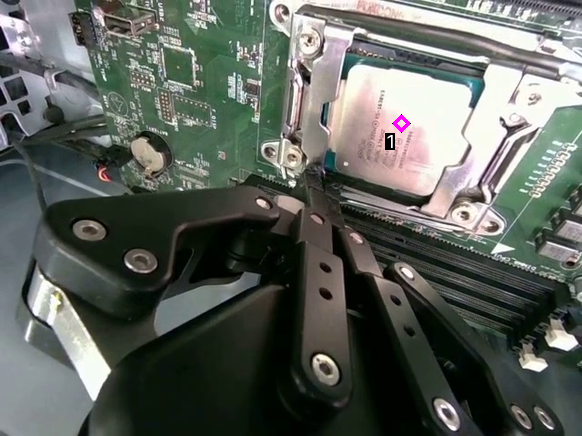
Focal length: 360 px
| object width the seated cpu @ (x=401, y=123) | 0.046 meters |
